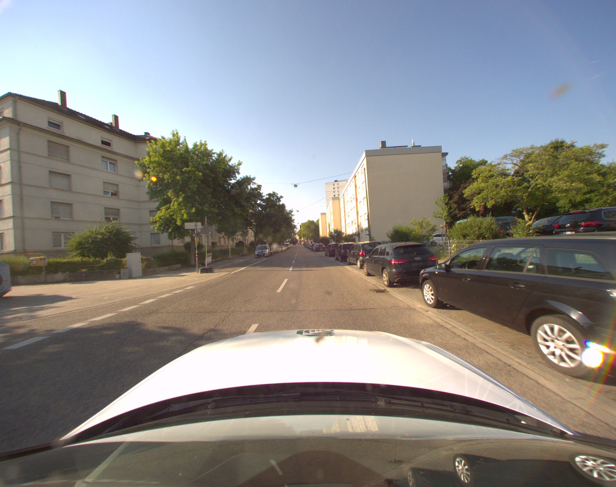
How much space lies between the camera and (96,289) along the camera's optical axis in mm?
10213

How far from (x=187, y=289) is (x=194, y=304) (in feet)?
9.86

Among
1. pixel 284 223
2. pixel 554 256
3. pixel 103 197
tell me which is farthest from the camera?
pixel 284 223

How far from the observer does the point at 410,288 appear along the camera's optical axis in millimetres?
7591

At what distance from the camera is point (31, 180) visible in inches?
850

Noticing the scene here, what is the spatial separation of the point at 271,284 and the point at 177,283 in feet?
15.2

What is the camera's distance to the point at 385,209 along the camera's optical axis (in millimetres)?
37528

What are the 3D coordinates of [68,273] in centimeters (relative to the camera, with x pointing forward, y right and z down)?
(1281, -1353, 170)

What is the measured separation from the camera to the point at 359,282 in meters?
9.15

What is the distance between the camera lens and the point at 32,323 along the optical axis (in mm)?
5346

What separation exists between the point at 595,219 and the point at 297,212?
162 ft

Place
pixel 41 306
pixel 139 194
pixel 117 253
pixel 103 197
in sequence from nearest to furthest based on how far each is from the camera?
pixel 41 306 → pixel 117 253 → pixel 103 197 → pixel 139 194

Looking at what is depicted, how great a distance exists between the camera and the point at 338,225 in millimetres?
75006

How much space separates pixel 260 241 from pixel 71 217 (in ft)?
159

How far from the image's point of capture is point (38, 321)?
18.1ft

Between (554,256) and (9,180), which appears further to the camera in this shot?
(9,180)

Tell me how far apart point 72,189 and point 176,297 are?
2810 cm

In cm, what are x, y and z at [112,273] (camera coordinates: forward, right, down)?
(1278, -1111, 172)

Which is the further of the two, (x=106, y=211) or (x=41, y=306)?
(x=106, y=211)

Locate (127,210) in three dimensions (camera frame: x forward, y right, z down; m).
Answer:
(29.24, -23.51, -3.95)

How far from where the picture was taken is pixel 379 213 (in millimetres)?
37482

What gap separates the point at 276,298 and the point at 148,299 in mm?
4107

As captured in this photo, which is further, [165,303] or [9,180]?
[9,180]
